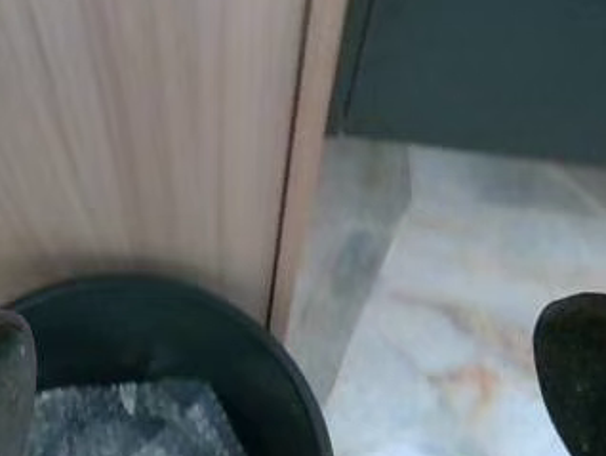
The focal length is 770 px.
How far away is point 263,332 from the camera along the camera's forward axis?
0.522 metres

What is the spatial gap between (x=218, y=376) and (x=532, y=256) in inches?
17.04

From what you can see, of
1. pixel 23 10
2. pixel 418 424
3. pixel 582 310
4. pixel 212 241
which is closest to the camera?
pixel 582 310

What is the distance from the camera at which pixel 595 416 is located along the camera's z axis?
90 millimetres

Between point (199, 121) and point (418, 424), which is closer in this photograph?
point (199, 121)

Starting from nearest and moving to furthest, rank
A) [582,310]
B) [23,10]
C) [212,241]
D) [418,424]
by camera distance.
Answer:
1. [582,310]
2. [23,10]
3. [212,241]
4. [418,424]

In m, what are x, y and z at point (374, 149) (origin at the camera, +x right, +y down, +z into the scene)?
(0.079, -0.089, 0.931)

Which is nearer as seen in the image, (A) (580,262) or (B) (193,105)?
(B) (193,105)

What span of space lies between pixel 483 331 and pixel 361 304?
129 mm

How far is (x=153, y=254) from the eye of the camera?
1.849ft

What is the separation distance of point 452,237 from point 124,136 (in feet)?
1.721

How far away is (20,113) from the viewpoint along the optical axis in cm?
42.9

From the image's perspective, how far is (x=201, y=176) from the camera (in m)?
0.469

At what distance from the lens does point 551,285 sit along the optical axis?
873 millimetres

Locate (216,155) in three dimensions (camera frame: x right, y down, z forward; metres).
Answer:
(-0.051, -0.041, 0.447)

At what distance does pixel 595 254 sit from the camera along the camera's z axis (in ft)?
2.946

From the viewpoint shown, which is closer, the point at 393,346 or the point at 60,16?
the point at 60,16

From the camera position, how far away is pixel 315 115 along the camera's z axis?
1.340 feet

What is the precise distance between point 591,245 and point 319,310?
0.315m

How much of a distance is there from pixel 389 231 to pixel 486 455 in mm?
258

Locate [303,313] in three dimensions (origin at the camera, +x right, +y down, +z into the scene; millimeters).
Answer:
(-1, 91, 822)

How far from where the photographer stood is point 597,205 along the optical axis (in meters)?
0.929
